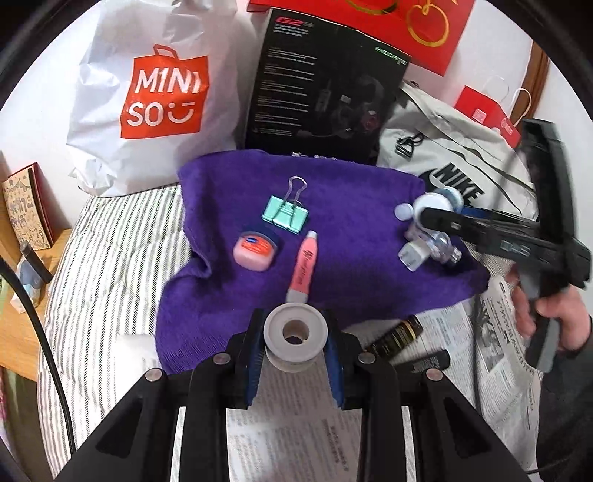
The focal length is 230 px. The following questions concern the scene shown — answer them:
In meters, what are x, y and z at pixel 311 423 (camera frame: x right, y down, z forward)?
(0.013, 0.117, 0.129)

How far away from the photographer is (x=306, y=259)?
0.660 feet

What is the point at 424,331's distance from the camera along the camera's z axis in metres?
0.20

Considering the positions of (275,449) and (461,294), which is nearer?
(275,449)

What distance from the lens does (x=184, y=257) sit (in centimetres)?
19.4

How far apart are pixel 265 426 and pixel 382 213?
0.937ft

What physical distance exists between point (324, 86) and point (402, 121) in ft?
0.50

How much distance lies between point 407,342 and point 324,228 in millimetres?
147

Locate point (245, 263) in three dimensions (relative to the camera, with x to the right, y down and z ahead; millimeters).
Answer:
(-40, 5, 189)

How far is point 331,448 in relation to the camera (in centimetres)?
11.8

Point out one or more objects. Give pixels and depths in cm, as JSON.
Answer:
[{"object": "white tape spool", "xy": [295, 333], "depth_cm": 10.7}]

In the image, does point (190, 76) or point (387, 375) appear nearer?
point (387, 375)

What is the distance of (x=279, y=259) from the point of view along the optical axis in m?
0.21

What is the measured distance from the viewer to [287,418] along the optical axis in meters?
0.13

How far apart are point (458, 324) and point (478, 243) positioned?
0.14 metres

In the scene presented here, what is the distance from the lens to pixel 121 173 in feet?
0.63

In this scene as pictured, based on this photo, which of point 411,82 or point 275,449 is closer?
point 275,449

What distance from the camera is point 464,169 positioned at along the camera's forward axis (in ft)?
0.92
